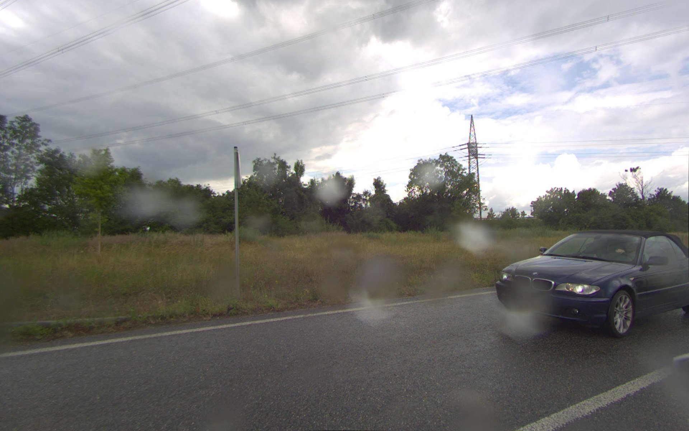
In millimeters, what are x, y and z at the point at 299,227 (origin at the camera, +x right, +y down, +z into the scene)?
(-5127, 1011, 37989)

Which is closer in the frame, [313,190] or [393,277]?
[393,277]

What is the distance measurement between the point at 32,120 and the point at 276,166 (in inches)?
977

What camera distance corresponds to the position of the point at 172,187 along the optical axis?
41966mm

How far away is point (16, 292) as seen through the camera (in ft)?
25.1

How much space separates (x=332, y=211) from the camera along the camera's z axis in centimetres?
5086

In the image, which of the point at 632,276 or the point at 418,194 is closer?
the point at 632,276

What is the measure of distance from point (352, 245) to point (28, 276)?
56.1ft

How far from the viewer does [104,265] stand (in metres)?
10.7

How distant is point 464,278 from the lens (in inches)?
355

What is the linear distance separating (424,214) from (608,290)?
173 ft

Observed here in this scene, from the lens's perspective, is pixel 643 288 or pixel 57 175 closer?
pixel 643 288

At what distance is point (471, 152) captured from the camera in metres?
80.0

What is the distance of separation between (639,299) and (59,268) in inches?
558

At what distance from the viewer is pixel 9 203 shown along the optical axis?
27.2m

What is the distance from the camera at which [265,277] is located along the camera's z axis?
10.4 metres

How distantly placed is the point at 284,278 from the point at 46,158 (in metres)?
28.5

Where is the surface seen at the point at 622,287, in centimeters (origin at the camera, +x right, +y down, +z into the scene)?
(393, 95, 504)

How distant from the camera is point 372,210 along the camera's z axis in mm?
43481

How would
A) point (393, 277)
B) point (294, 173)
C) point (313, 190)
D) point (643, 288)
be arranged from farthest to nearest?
1. point (313, 190)
2. point (294, 173)
3. point (393, 277)
4. point (643, 288)

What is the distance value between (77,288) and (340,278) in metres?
6.45

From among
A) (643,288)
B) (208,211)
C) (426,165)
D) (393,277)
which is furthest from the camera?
(426,165)

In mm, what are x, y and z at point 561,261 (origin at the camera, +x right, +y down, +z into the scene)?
(3426, 672, 5663)
